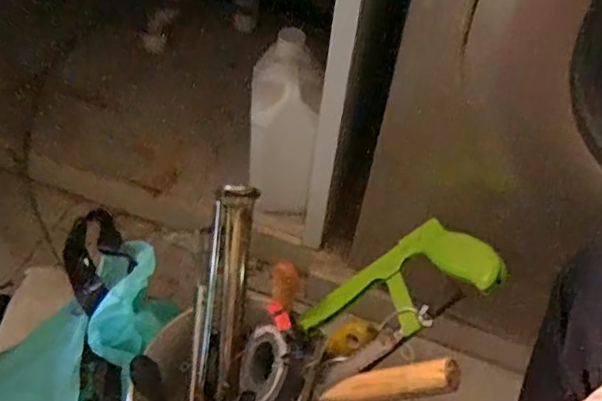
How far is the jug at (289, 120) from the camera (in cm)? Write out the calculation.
Opposite edges: (288, 27), (281, 211)
Physical span ≈ 25.1 cm
Span in the image = √((288 − 281)² + (211 − 27)²) = 184 px
Focal length ≈ 580 px
Distance = focal length × physical span / span in the image = 580 × 25.1 / 184 = 79.1 cm
